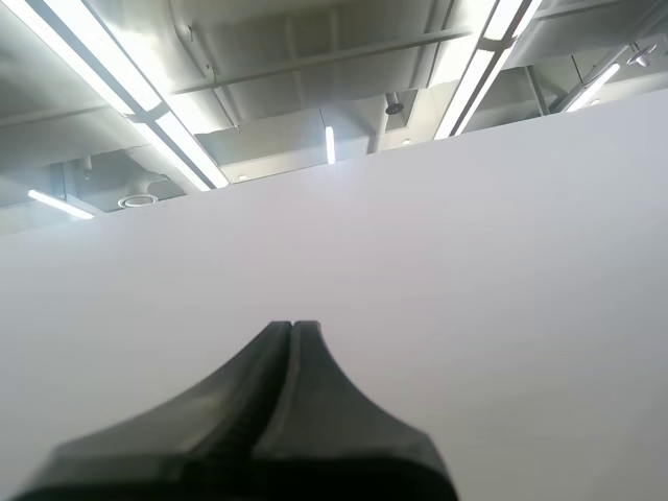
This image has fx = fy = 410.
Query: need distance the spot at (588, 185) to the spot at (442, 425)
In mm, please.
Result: 375
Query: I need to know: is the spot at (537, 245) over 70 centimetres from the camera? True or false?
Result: false
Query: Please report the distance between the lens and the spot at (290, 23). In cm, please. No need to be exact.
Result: 202
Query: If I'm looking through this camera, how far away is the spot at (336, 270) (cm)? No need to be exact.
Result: 54
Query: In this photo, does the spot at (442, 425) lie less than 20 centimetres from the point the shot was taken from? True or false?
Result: false
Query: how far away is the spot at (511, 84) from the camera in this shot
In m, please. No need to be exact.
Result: 3.84
